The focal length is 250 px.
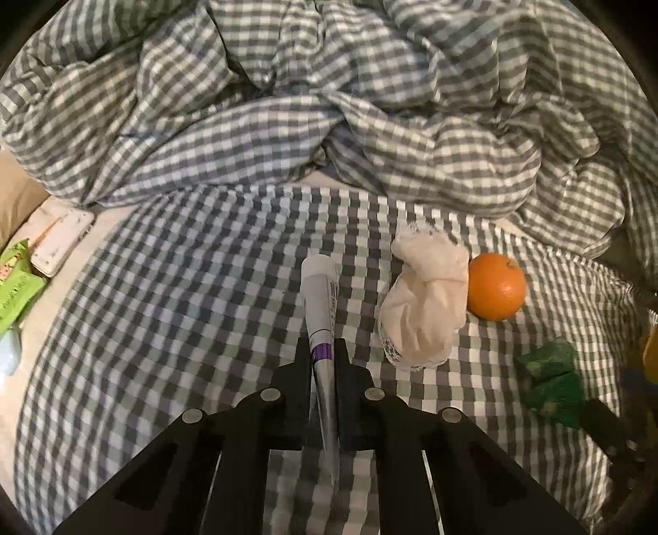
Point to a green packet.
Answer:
[17,284]

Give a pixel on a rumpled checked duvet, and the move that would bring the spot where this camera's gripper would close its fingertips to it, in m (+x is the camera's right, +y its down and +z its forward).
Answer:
[329, 103], offset (0.010, -0.203, 0.067)

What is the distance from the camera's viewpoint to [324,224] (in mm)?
220

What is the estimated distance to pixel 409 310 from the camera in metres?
0.145

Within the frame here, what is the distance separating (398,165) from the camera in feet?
0.684

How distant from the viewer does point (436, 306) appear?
13.5cm

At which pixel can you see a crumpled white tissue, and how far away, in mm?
[424,301], 141 mm

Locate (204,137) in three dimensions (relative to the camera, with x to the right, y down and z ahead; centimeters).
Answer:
(-11.6, -14.5, 20.6)

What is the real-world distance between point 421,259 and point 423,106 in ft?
0.596

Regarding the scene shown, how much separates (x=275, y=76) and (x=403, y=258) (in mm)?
236

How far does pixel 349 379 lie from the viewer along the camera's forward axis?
8.6 cm

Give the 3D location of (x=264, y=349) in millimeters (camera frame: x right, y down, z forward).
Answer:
(-34, 42, 153)

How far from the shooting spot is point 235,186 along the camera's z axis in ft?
0.793

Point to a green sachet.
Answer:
[554,382]

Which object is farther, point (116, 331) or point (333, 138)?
point (333, 138)

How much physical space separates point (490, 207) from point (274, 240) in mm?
222

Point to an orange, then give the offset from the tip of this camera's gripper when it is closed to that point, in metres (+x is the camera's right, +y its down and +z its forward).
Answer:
(496, 285), offset (0.126, -0.032, 0.018)

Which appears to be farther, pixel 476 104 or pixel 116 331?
pixel 476 104

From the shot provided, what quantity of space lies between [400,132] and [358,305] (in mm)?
173

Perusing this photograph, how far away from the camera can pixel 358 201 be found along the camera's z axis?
23.0cm

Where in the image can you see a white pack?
(62,238)

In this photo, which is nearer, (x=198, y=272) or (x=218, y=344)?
(x=218, y=344)

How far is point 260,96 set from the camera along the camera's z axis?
0.241 meters
